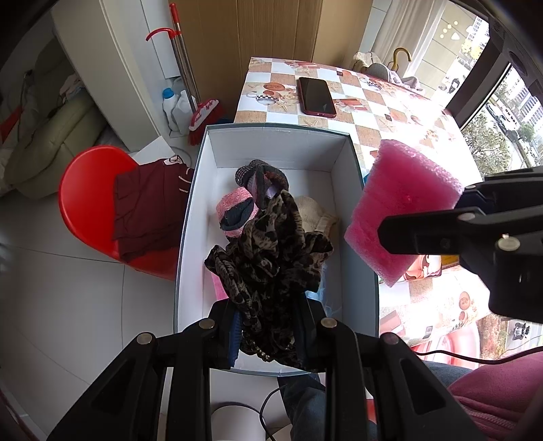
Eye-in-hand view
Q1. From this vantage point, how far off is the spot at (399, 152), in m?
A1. 0.08

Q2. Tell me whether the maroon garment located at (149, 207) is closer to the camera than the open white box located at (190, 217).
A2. no

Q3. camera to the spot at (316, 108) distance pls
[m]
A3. 0.39

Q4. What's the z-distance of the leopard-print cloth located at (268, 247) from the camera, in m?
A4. 0.08

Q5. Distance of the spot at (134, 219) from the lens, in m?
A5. 0.56

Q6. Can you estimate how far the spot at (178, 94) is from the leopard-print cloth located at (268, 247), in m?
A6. 1.22

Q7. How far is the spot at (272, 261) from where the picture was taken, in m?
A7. 0.09

